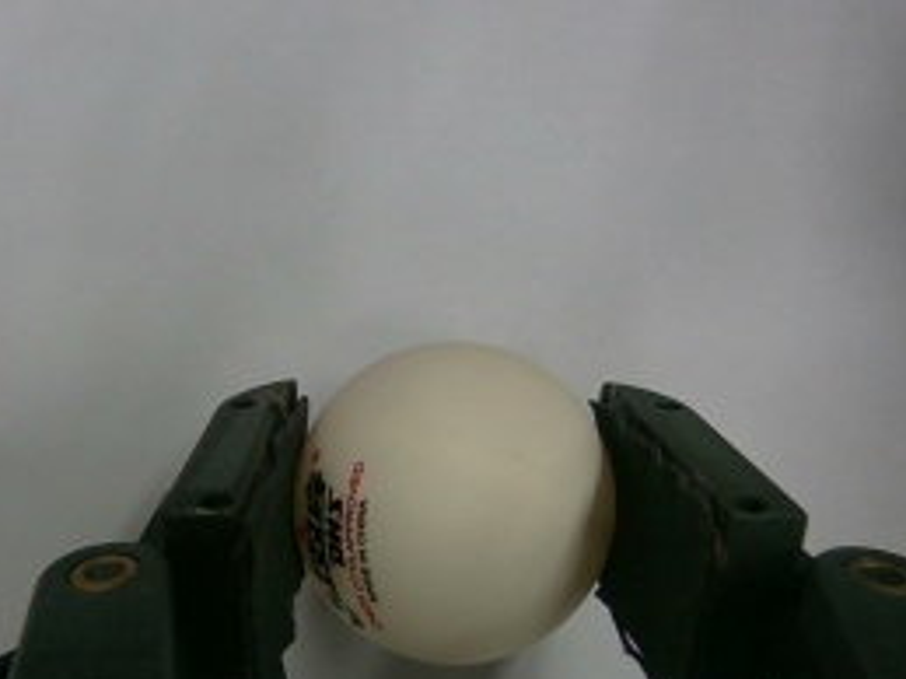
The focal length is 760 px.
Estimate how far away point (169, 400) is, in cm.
12.4
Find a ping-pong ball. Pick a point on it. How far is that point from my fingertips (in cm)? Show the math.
Where the fingertips would meet: pixel (442, 470), depth ≈ 11.4 cm
Ping-pong ball: pixel (453, 477), depth ≈ 7.0 cm
Ahead = object depth − fingertip depth = 7.0 − 11.4 = -4.4 cm
Right of the fingertips ≈ -0.3 cm
Down from the fingertips ≈ -0.2 cm
Distance = √(ahead² + right² + down²) = √((-4.4)² + (-0.3)² + (-0.2)²) = 4.4 cm
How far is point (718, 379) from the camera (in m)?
0.134
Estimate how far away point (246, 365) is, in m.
0.127
